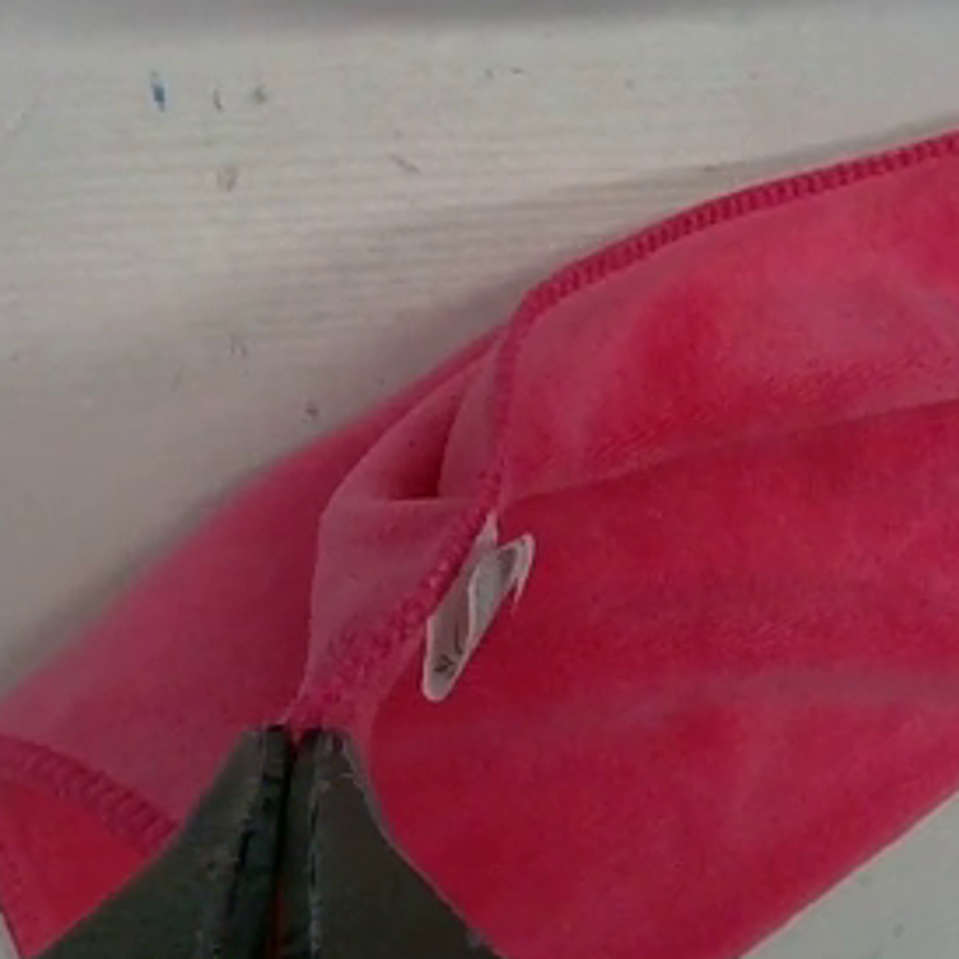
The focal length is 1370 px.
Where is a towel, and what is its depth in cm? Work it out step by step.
Location: (894, 456)
Endpoints: (614, 247), (833, 878)
Span in pixels = √((833 - 614)² + (878 - 247)²) = 668 px
Actual span ≈ 13.6 cm
Depth = focal length · actual span / span in pixels = 1370 · 13.6 / 668 = 27.9 cm
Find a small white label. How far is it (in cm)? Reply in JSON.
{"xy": [512, 561], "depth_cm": 22.9}
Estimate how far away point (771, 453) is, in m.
0.262
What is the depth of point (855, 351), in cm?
25.8
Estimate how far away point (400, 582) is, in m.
0.187
